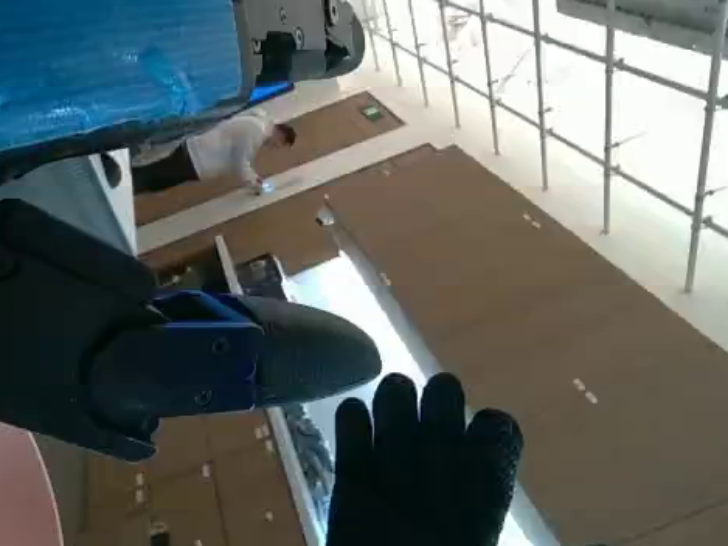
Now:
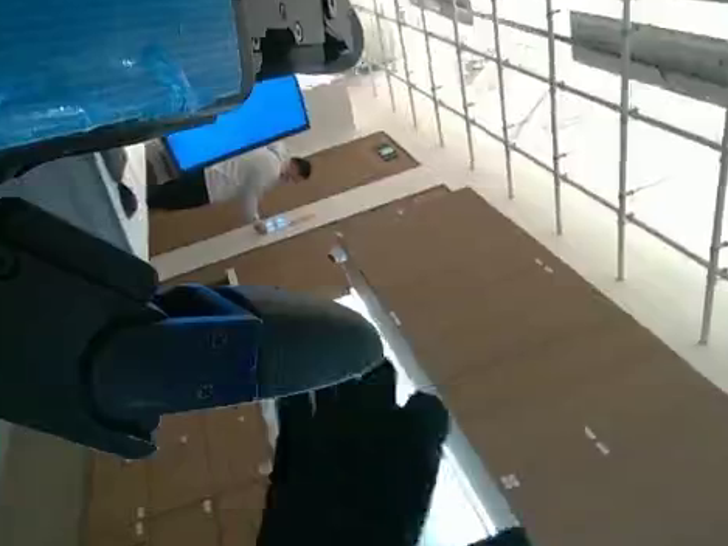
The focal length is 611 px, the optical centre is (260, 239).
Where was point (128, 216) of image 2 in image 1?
[112, 185]
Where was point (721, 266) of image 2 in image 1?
[705, 214]
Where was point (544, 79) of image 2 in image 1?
[528, 33]
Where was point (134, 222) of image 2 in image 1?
[118, 191]
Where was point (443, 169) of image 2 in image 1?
[428, 128]
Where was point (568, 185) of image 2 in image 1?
[554, 139]
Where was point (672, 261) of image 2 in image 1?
[657, 211]
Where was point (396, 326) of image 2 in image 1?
[386, 286]
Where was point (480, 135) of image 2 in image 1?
[464, 92]
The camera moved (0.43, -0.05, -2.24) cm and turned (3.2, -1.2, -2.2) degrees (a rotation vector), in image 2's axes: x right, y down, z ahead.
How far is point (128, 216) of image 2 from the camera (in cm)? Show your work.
In image 1: (112, 185)
Lens distortion: small
Without the rotation = (112, 185) rotated by (-3.2, 1.2, 2.2) degrees = (127, 214)
Parallax in y = 214 - 216 = -2 px, too small to triangulate
Depth by eye ≈ 138.9 cm
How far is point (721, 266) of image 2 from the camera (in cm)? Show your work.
In image 1: (705, 214)
Lens distortion: small
Without the rotation = (705, 214) rotated by (-3.2, 1.2, 2.2) degrees = (725, 266)
Parallax in x = 725 - 721 = 4 px, too small to triangulate
Depth by eye ≈ 279.5 cm
